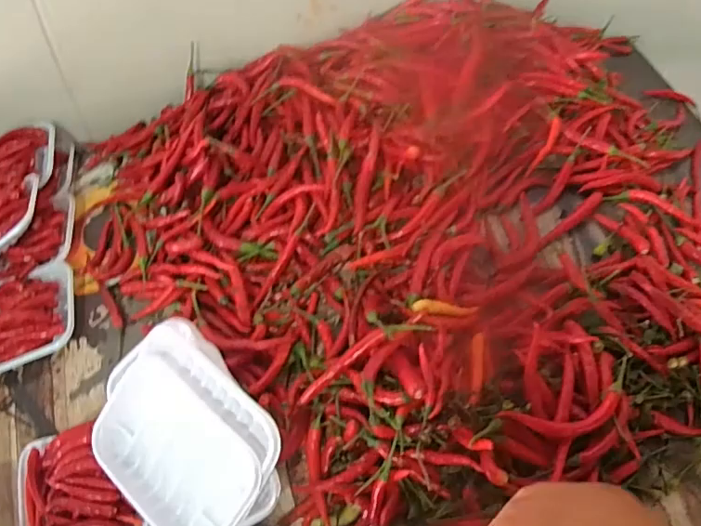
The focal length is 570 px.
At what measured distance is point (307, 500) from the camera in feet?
1.255

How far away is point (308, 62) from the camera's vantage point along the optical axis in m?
0.590

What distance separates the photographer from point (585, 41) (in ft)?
2.031

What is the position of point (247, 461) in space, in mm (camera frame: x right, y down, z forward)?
(-72, 127, 357)

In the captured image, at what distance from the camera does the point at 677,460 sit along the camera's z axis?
14.24 inches

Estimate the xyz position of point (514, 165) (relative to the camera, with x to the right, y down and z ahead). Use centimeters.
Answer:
(15.0, -9.3, 51.2)

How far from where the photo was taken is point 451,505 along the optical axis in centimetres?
34.9

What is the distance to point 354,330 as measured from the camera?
0.436m

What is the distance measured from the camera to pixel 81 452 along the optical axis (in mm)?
383

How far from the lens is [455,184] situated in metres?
0.502

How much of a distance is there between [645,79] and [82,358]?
0.678 meters

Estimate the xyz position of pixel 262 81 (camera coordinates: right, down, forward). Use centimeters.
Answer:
(-9.8, -18.8, 57.4)

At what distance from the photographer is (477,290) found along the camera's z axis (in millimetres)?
458
